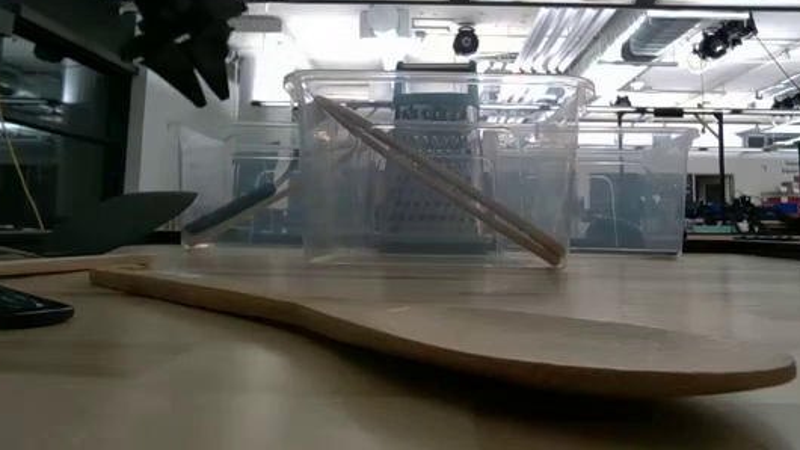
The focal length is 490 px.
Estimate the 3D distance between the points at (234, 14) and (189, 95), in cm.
13.1
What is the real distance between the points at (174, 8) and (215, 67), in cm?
6.9
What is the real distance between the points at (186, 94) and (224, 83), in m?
0.058
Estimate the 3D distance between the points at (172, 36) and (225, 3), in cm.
10.5
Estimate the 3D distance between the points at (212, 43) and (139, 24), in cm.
7.7
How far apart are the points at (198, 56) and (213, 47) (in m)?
0.026
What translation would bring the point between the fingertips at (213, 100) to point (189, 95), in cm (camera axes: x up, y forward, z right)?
0.5, 0.1, -2.8
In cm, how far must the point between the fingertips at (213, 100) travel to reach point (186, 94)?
3.2
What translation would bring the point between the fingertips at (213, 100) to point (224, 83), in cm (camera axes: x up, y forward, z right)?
1.5, -2.1, 2.1
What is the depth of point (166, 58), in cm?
55.7
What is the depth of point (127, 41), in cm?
54.8
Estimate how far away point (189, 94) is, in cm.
56.8
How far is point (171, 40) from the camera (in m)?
0.559
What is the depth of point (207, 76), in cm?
52.8
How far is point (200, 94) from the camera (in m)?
0.578
